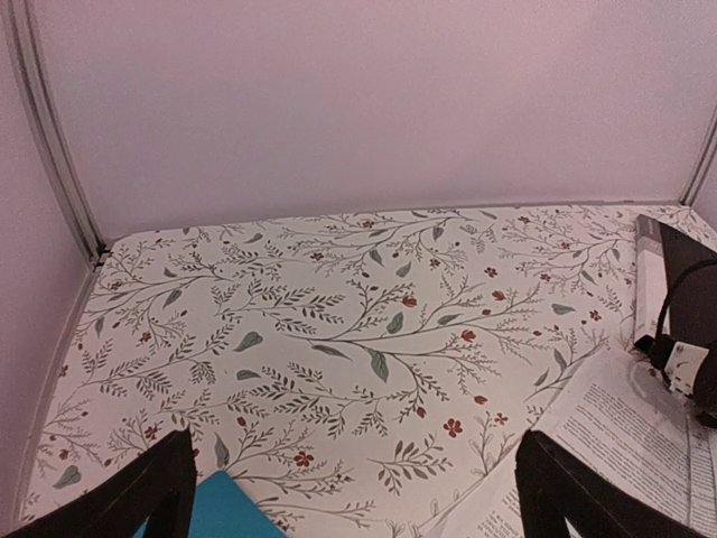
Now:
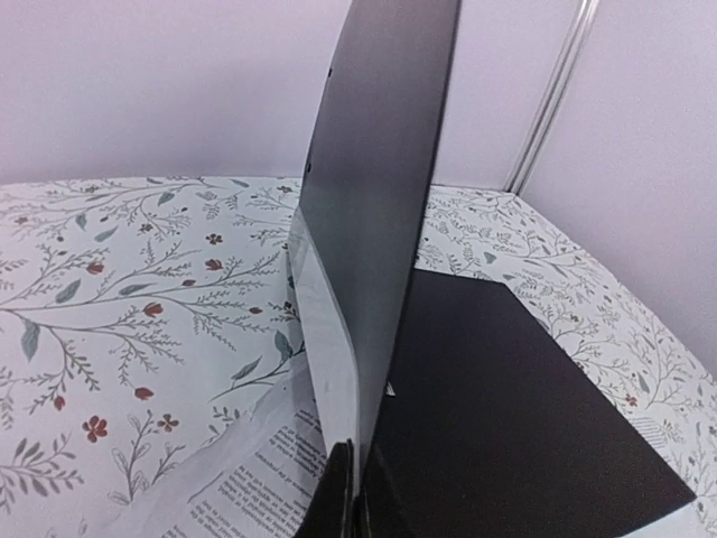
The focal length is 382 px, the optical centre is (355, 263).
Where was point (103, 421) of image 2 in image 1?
[458, 422]
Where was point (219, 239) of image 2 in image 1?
[494, 272]
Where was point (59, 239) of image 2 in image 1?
[365, 274]
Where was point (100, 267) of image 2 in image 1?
[413, 300]
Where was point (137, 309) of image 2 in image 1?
[457, 336]
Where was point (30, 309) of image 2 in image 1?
[369, 340]
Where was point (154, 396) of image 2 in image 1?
[487, 401]
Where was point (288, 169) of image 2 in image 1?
[516, 196]
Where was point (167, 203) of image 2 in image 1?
[441, 238]
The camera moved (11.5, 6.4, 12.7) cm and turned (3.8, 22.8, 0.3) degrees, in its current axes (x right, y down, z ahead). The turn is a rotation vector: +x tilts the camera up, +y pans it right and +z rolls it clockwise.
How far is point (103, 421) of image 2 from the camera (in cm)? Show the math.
In image 1: (458, 422)
Lens distortion: too large to triangulate
Depth by eye ≈ 17.8 cm
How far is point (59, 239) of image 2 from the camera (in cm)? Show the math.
In image 1: (365, 274)
Lens distortion: too large to triangulate
Depth by eye ≈ 28.1 cm
